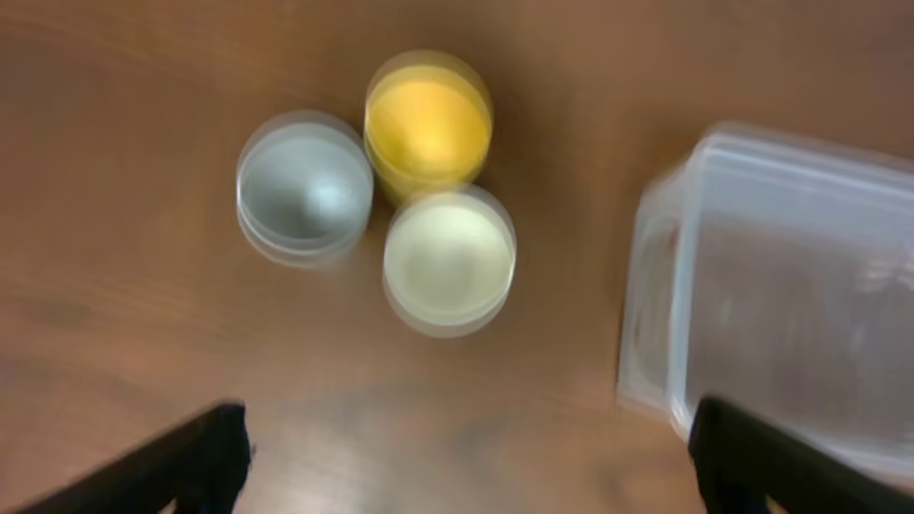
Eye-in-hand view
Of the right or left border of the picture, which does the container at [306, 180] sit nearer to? Left.
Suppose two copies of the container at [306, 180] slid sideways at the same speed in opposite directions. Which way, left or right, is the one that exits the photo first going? Left.
